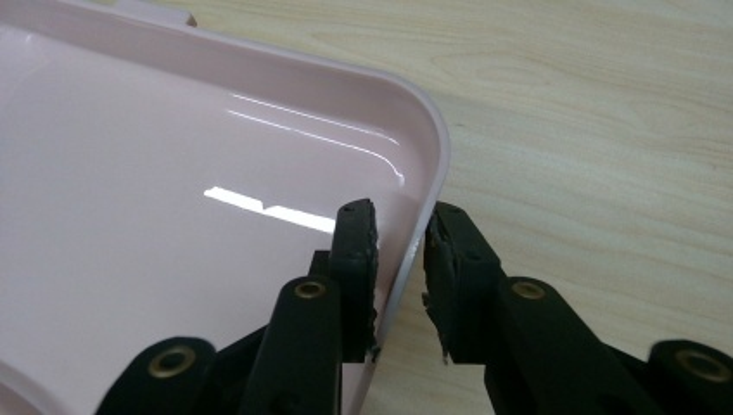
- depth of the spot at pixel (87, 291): 194 millimeters.
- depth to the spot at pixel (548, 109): 190 millimeters.
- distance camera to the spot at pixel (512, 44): 199 millimeters.
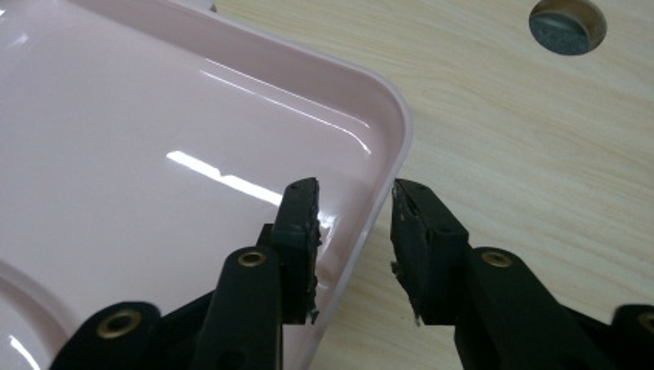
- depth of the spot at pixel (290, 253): 80 millimeters.
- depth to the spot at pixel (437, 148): 216 millimeters.
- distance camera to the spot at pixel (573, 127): 213 millimeters.
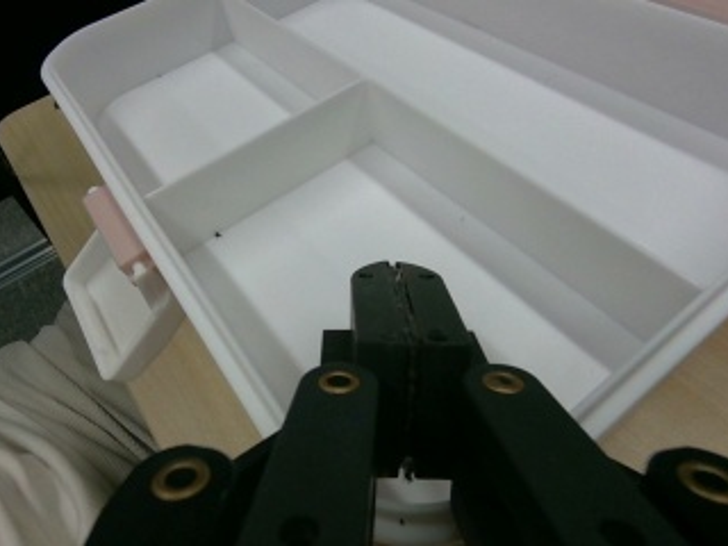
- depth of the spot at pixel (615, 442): 198 millimeters.
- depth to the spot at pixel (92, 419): 307 millimeters.
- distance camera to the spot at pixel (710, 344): 219 millimeters.
